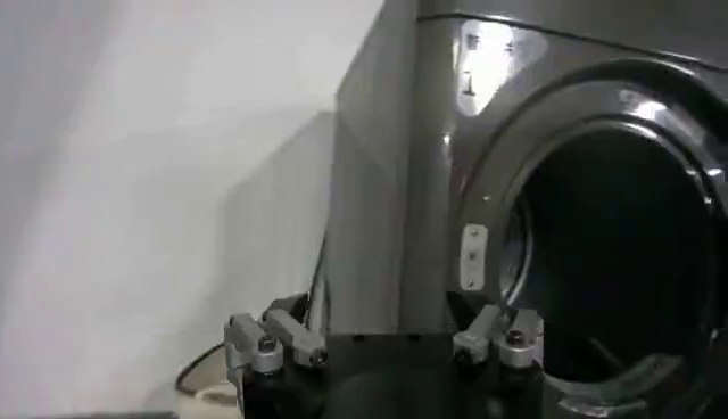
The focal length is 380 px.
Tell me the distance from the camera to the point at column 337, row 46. Somewhere near 130 centimeters.
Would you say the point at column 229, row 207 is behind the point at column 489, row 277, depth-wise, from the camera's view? yes
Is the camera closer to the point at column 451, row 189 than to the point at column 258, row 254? yes
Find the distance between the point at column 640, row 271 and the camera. It's 66 centimeters away.
